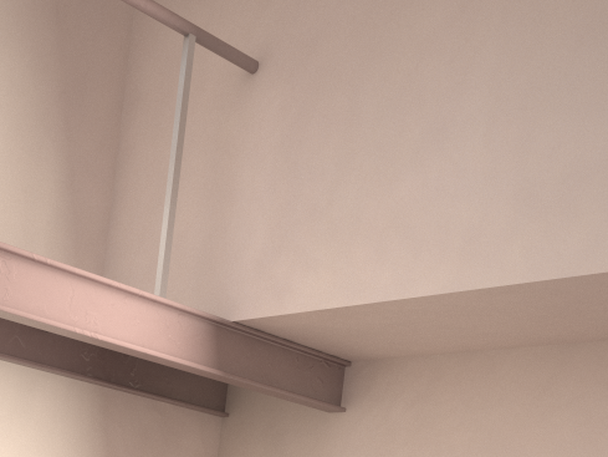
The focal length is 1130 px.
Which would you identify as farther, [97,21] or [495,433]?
[97,21]

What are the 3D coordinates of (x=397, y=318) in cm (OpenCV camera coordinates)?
(32, 30, 396)

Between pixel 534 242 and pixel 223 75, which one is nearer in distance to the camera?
pixel 534 242

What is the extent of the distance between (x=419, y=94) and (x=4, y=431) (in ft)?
6.31

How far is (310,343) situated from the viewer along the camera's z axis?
14.6ft

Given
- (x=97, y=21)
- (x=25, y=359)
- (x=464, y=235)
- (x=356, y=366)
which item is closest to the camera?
(x=464, y=235)

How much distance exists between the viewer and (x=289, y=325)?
422cm

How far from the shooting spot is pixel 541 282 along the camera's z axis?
3.41 metres

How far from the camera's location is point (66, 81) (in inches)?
193

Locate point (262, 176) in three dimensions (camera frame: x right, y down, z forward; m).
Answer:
(-0.15, -0.18, 4.36)

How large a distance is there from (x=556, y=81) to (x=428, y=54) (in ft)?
1.71

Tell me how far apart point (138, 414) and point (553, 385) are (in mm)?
1750

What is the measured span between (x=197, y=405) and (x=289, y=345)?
730 millimetres

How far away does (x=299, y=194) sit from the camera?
13.8ft

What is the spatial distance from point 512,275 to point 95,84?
2.25m

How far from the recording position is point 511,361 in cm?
419

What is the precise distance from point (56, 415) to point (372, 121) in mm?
1644

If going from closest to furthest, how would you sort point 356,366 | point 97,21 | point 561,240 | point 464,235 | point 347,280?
point 561,240 → point 464,235 → point 347,280 → point 356,366 → point 97,21

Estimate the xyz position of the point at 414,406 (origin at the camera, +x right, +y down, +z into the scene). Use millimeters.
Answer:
(435, 667, 4417)

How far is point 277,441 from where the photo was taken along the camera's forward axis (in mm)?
4849

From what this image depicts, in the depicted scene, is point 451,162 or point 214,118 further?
point 214,118

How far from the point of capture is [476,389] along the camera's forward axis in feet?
14.0

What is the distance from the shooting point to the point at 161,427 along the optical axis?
15.9 feet
